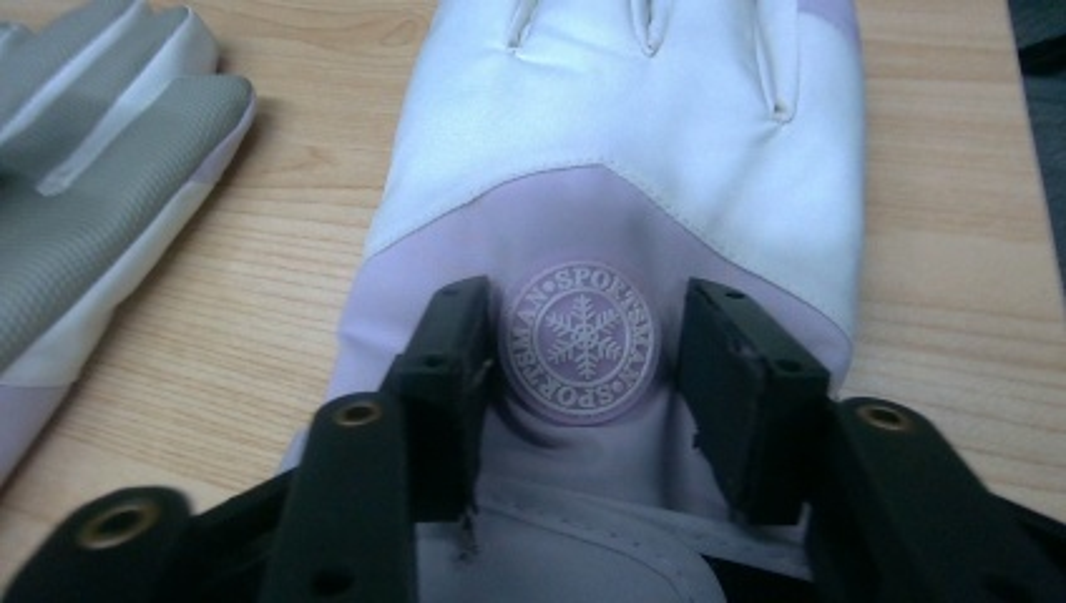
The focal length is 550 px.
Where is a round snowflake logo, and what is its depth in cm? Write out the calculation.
Position in the image: (579, 332)
Opposite edges: (579, 265), (579, 423)
Size in pixels = 423 - 265 = 158 px
True size: about 2.6 cm
Depth = focal length * true size / size in pixels = 550 * 2.6 / 158 = 9.1 cm
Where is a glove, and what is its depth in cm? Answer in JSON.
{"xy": [124, 126], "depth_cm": 15.1}
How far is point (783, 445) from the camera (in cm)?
6.9
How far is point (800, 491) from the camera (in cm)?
7.1
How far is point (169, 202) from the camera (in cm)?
14.2
